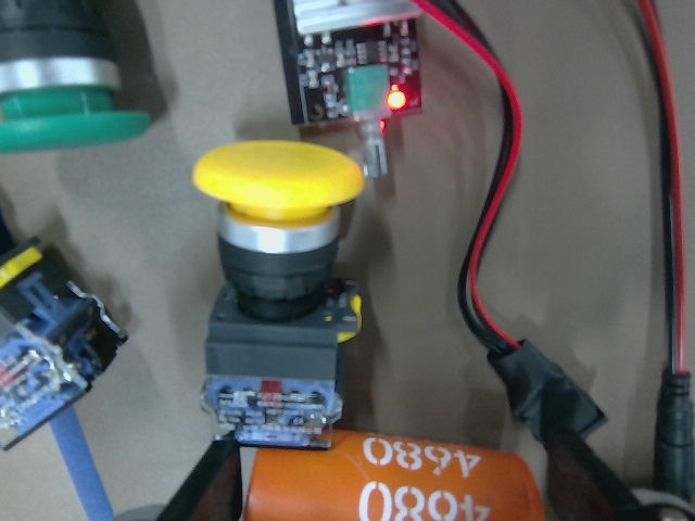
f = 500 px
From the camera's view, relative to the green button at pixel <53, 103>, the yellow button at pixel <276, 186> is on the right.
the on-screen vertical direction for getting the yellow button at pixel <276, 186> to the small circuit board at pixel <352, 61> is up
In this photo, the way the small circuit board at pixel <352, 61> must go, left or right, to reach the green button at pixel <53, 103> is left.
Toward the green button at pixel <53, 103>, the yellow button at pixel <276, 186> must move in the image in this vertical direction: up.
